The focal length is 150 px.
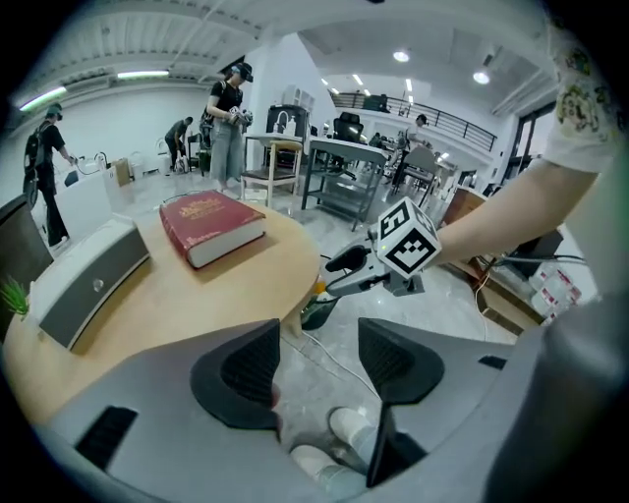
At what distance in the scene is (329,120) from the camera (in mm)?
3886

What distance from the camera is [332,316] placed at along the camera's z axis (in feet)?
2.22

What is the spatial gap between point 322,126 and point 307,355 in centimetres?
539.6

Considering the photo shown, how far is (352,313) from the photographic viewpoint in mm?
708

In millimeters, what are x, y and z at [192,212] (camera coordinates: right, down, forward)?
(-288, -85, 274)

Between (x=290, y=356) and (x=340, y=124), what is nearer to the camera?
(x=290, y=356)

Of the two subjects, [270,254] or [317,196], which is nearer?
[270,254]

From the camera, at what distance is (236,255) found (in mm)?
263

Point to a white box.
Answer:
[88,279]

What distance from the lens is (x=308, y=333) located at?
0.59 meters

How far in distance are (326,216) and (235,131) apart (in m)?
1.37

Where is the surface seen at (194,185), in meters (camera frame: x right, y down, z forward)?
(-2.045, -1.071, 1.913)

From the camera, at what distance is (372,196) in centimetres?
147.8

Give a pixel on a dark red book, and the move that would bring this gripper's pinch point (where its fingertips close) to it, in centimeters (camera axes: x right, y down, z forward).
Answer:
(212, 227), offset (-20.2, -9.5, 12.9)

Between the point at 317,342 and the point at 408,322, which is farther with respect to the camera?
the point at 408,322

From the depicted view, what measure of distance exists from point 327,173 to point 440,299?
1.60 meters

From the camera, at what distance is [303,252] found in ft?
1.02

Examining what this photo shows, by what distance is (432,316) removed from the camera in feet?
2.42

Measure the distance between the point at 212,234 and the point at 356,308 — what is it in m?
0.72
